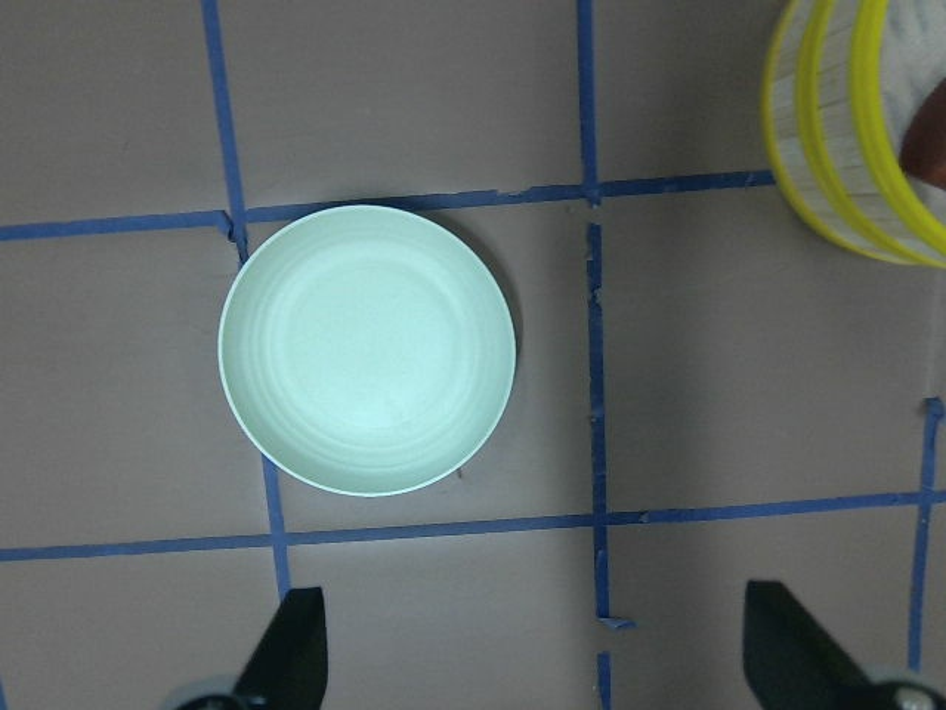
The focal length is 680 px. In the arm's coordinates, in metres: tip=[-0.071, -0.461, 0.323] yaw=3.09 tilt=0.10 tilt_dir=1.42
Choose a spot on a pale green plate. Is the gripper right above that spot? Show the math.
Pale green plate: pixel (365, 348)
Spot straight below the gripper: (499, 347)
Error right in the picture: about -0.094 m
Error up in the picture: about -0.002 m
Picture right, in the arm's axes = (cos(yaw), sin(yaw)) = (cos(3.09), sin(3.09)) = (-0.999, 0.052)
Picture up, in the arm's axes = (-sin(yaw), cos(yaw)) = (-0.052, -0.999)
Move = error right * picture right + error up * picture up = -0.094 * (-0.999, 0.052) + (-0.002) * (-0.052, -0.999) = (0.094, -0.003) m
Target = tip + move = (-0.071, -0.461) + (0.094, -0.003) = (0.023, -0.464) m
Length of the move = sqrt(0.094^2 + (-0.003)^2) = 0.094 m
Lined up (within 0.02 m)? 0.094 >= 0.02, so no
